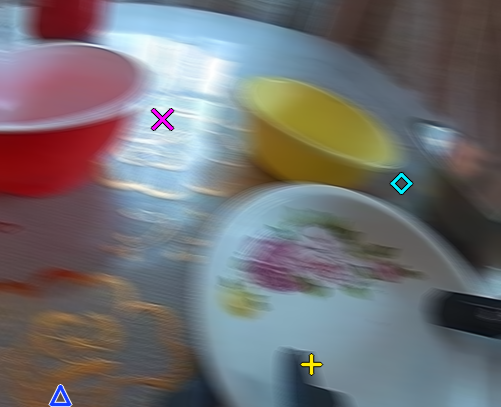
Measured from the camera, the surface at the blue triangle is ninety-seven millimetres away.
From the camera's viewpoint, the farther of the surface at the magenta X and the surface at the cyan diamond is the surface at the cyan diamond.
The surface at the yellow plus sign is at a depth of one hundred thirty-seven millimetres.
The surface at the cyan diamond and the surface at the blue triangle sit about two hundred ninety-seven millimetres from each other.
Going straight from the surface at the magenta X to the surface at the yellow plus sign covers one hundred ninety-four millimetres.
